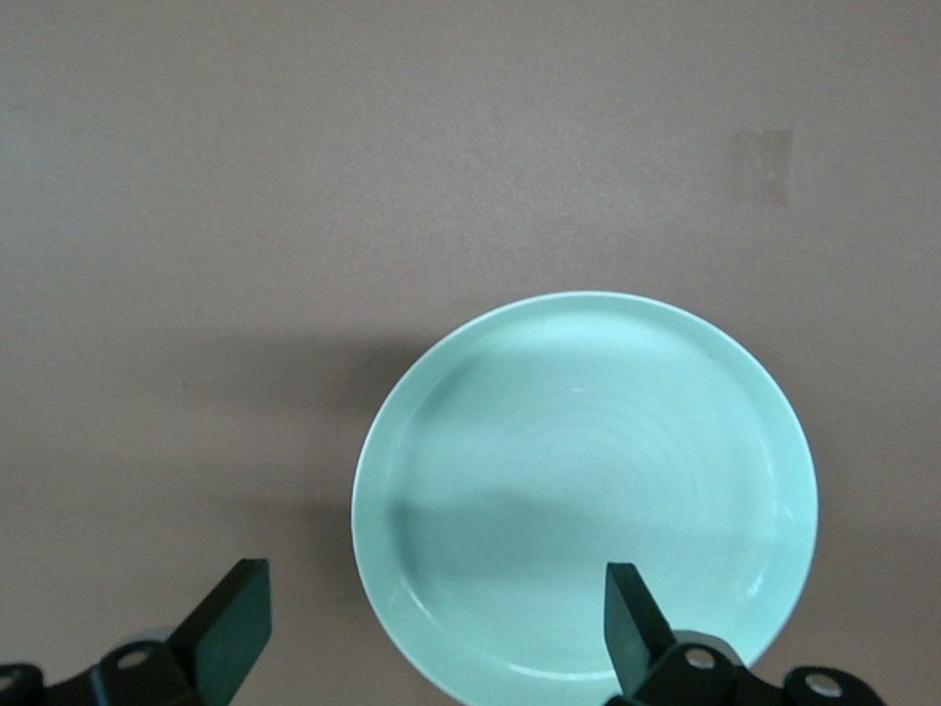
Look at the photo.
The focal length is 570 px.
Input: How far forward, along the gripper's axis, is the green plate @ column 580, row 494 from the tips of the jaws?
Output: About 74 millimeters along the axis.
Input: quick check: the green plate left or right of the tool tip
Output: From what I can see, right.
